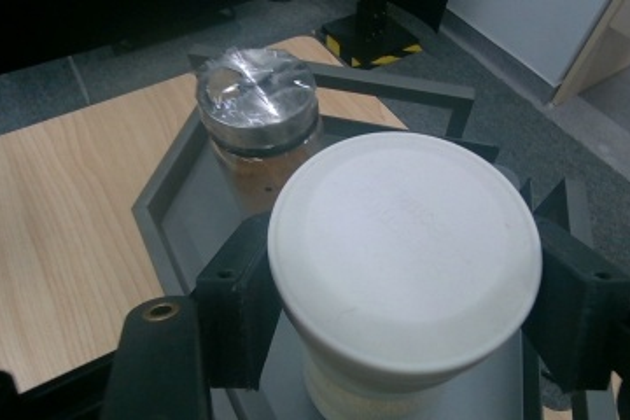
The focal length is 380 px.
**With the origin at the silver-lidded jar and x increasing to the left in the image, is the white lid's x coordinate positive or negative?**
negative

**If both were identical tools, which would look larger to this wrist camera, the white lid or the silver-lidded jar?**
the white lid

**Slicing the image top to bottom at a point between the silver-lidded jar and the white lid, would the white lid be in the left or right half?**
right

